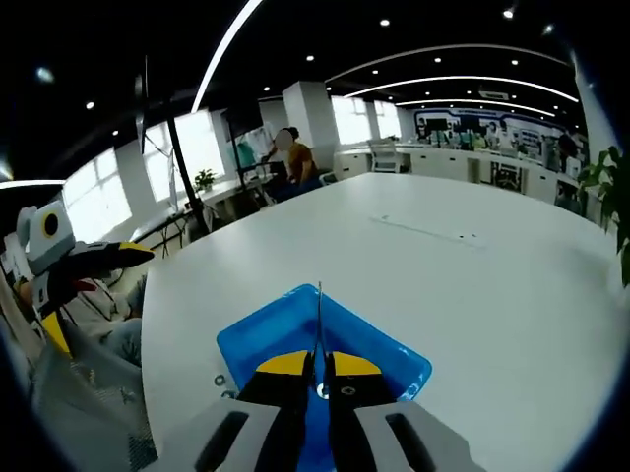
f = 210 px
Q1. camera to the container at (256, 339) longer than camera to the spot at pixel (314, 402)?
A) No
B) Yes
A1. B) Yes

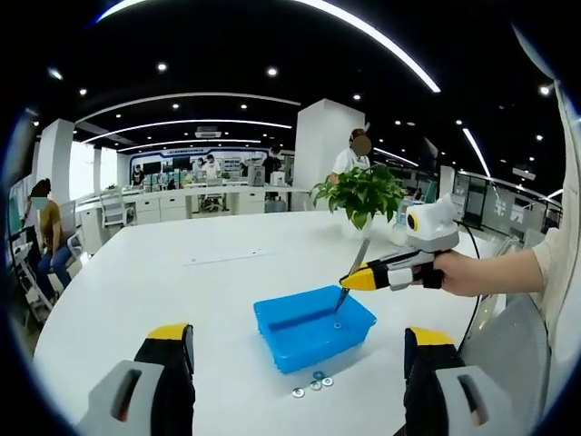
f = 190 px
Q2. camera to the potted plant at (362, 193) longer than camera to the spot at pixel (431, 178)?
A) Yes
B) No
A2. B) No

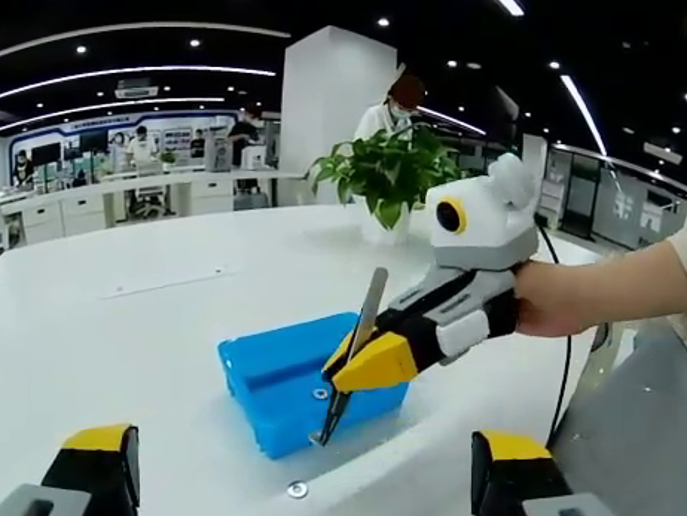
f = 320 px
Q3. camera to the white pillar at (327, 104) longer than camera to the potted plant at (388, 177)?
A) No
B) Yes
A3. B) Yes

